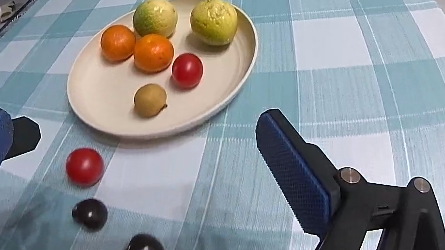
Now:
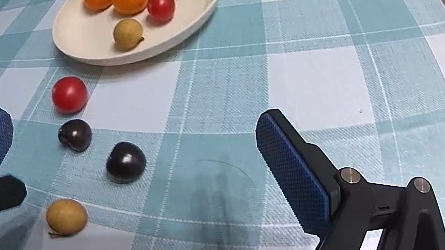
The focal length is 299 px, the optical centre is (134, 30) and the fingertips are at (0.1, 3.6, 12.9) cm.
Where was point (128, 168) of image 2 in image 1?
out of view
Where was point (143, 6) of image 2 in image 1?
[167, 64]
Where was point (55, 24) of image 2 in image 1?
[70, 76]
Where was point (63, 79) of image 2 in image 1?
[78, 149]
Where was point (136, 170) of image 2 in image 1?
out of view
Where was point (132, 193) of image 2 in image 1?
out of view
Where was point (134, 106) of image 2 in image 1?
[154, 188]
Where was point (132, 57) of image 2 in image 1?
[153, 134]
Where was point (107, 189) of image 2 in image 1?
out of view
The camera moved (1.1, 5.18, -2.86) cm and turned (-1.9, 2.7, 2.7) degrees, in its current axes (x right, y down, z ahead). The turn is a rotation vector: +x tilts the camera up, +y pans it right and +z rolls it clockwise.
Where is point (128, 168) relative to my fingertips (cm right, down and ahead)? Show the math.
Same point in image 1: out of view, so can't triangulate
Depth ≈ 18.2 cm
Right of the camera ≈ -0.4 cm
Down from the camera ≈ 9.1 cm
Offset = (right, down, depth) - fingertips = (-0.4, 9.1, 18.2) - (0.1, 3.6, 12.9) = (-0.5, 5.5, 5.3) cm
If I closed now, would that point be between the fingertips? no
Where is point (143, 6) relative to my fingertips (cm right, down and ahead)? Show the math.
Same point in image 1: (167, 64)
Lens distortion: small
Corrected for the turn = (167, 64) rotated by (1.9, -2.7, -2.7) degrees = (154, 53)
Parallax in y = 53 - 6 = 47 px
Pixels from centre = 53 - 30 = 23 px
Depth = (focal length · move down - pixels from centre · move ahead) / parallax = (299 · 5.18 - 23 · (-2.86)) / 47 = (1548.82 - (-65.78)) / 47 = 1614.6 / 47 = 34.4 cm
Right of the camera = (x - centre x) · depth / focal length = (143 - 134) · 34.4 / 299 = 1.0 cm
Down from the camera = (y - centre y) · depth / focal length = (6 - 30) · 34.4 / 299 = -2.8 cm
Offset = (right, down, depth) - fingertips = (1.0, -2.8, 34.4) - (0.1, 3.6, 12.9) = (0.9, -6.4, 21.5) cm
If I closed now, would that point be between the fingertips? no
